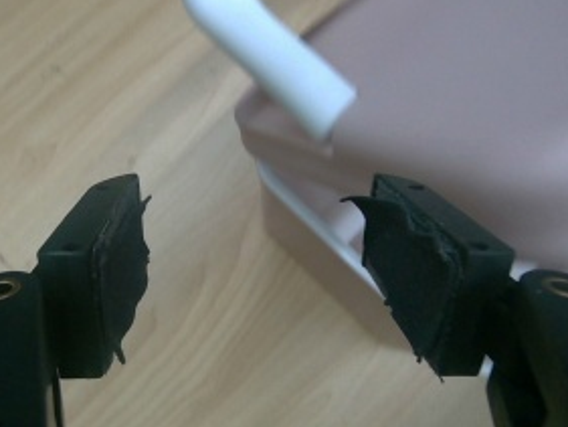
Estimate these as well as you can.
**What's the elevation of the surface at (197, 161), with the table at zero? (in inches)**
Around 0.0 inches.

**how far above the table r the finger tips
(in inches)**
Around 9.0 inches.

